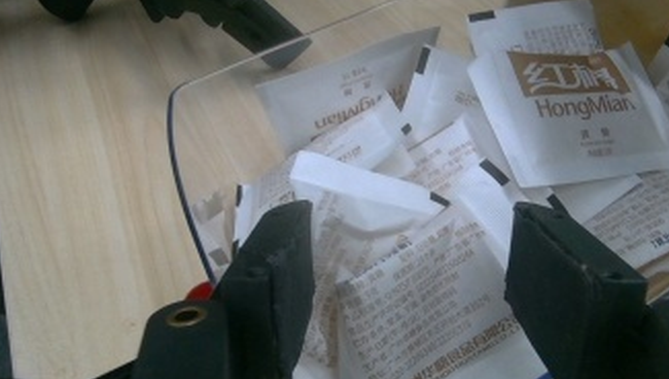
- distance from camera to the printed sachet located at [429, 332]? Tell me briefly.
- Maybe 10.0 centimeters.
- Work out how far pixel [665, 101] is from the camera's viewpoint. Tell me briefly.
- It's roughly 14.2 centimeters from the lens.
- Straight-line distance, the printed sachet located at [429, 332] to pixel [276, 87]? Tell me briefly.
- approx 9.3 centimeters
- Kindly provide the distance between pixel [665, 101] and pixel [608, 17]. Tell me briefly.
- ~3.8 centimeters
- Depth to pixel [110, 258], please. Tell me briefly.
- It's about 17.1 centimeters away.
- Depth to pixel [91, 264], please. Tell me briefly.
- Close to 16.9 centimeters.
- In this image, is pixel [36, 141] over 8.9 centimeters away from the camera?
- Yes.
